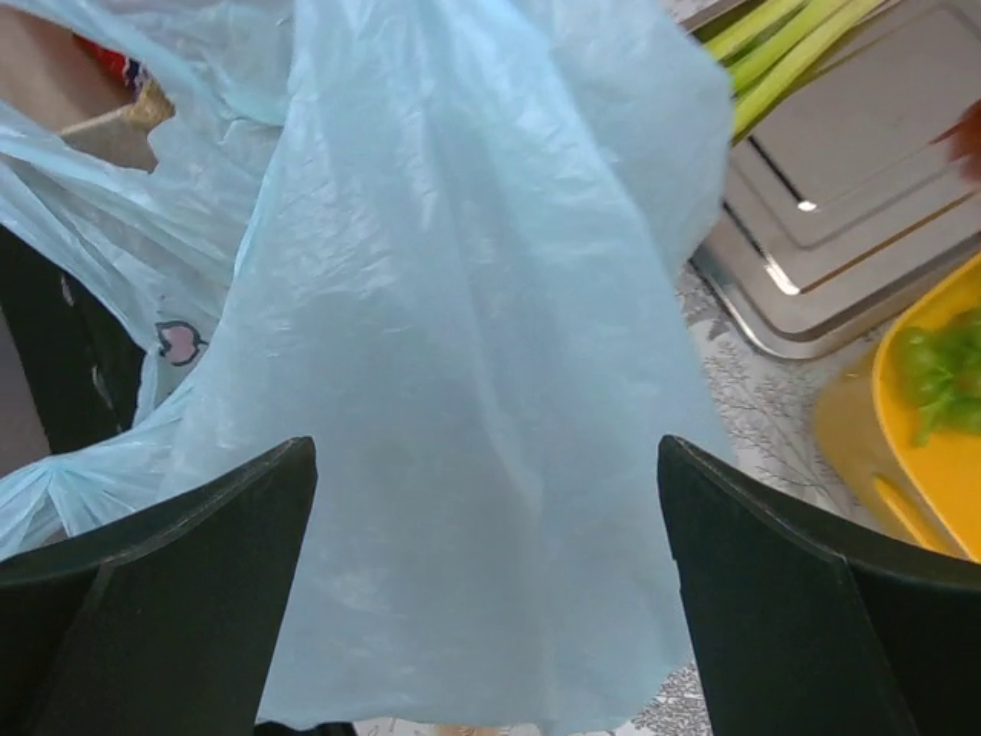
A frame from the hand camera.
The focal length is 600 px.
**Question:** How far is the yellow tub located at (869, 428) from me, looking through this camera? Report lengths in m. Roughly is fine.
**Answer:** 0.28 m

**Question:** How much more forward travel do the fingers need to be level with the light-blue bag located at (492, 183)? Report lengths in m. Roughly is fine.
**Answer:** 0.07 m

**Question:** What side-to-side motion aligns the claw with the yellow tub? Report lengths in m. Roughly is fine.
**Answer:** Right: 0.18 m

